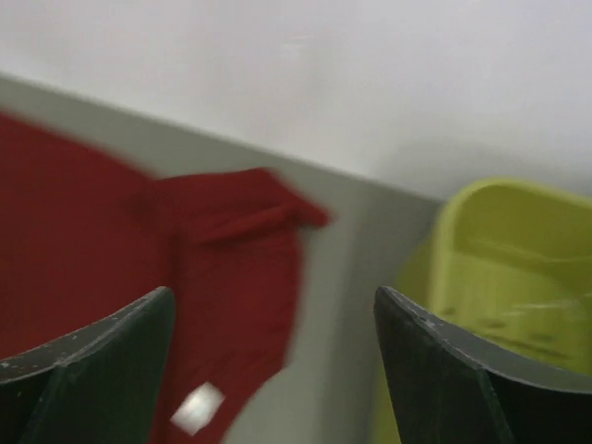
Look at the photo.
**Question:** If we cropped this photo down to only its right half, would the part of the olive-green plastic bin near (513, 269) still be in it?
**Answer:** yes

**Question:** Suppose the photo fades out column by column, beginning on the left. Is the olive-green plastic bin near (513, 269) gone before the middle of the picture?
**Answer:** no

